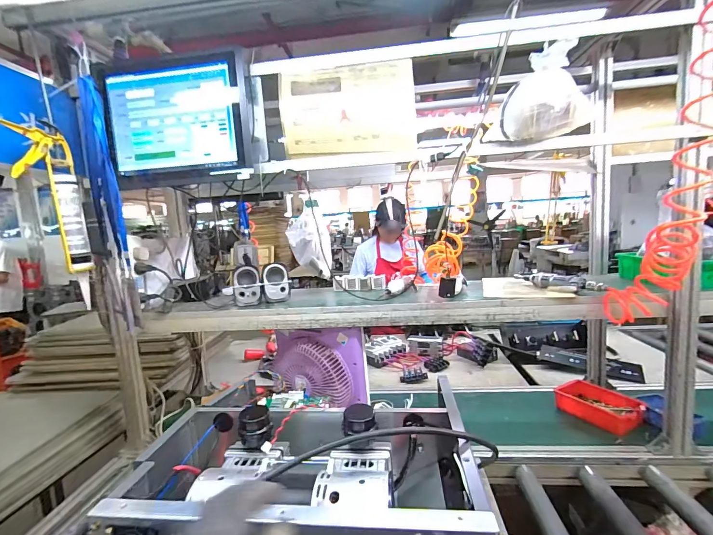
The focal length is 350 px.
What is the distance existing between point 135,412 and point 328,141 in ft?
3.038

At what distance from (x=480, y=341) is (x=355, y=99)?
1.106 meters

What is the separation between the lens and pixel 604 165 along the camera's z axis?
3.736 ft

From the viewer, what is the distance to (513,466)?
880mm

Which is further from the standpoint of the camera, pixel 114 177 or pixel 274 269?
pixel 274 269

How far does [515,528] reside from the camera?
136.2 centimetres

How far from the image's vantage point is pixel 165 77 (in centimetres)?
82.2

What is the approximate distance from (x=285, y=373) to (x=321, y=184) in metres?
0.672

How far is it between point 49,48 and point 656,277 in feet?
5.134

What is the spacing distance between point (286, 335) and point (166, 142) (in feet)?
2.016

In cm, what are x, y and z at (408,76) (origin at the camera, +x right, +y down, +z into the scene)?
(12.0, -44.0, 79.8)

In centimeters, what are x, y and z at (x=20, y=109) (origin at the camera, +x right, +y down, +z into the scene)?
(-74.6, -35.0, 76.9)

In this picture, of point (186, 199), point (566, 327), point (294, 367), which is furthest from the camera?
point (566, 327)

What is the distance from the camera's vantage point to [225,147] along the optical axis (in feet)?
2.680

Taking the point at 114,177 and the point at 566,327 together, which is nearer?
the point at 114,177

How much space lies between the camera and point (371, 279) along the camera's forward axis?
3.770 ft

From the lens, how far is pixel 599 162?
1.142 metres

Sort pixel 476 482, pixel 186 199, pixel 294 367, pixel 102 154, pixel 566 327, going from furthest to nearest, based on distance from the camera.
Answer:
pixel 566 327 → pixel 186 199 → pixel 294 367 → pixel 102 154 → pixel 476 482

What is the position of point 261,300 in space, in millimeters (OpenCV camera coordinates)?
(-280, 96, 1020)

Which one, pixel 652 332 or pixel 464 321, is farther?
pixel 652 332

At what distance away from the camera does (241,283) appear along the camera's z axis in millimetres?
1009

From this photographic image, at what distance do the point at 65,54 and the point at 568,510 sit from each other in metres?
2.305

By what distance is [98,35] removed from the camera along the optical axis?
34.32 inches
